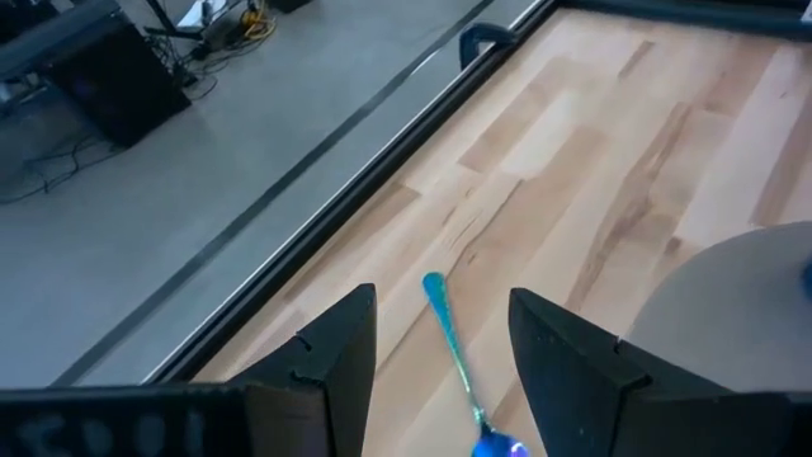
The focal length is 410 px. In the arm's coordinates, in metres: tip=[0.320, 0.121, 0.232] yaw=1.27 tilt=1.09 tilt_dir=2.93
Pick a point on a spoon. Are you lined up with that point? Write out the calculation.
Spoon: pixel (440, 304)
Spot straight below the gripper: below the picture
Offset right in the picture ≈ -0.019 m
Offset up in the picture ≈ 0.131 m
Picture right, in the arm's axes = (cos(yaw), sin(yaw)) = (cos(1.27), sin(1.27)) = (0.296, 0.955)
Picture up, in the arm's axes = (-sin(yaw), cos(yaw)) = (-0.955, 0.296)
Move = offset right · picture right + offset up · picture up = -0.019 · (0.296, 0.955) + 0.131 · (-0.955, 0.296) = (-0.131, 0.021) m
Goal = tip + move = (0.320, 0.121) + (-0.131, 0.021) = (0.189, 0.142) m
Distance to move = √((-0.131)² + 0.021²) = 0.133 m
Lined up (within 0.02 m)? 0.133 ≥ 0.02, so no
